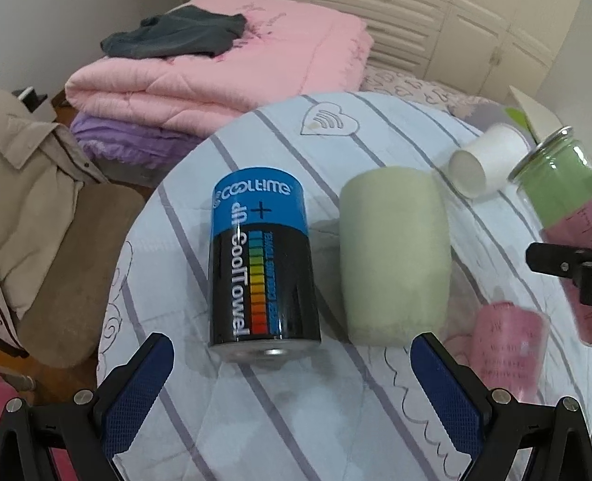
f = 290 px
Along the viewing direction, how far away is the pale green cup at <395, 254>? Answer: 15.4 cm.
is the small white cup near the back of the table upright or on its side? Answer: it's lying on its side.
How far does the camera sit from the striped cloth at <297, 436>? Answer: 15.0 cm.
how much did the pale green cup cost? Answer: i can't tell its price from the photo.
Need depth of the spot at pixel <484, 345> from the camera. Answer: 15.6 cm.
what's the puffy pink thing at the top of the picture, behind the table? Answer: a folded pink blanket
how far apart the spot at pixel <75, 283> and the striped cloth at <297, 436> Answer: 55.1 cm.
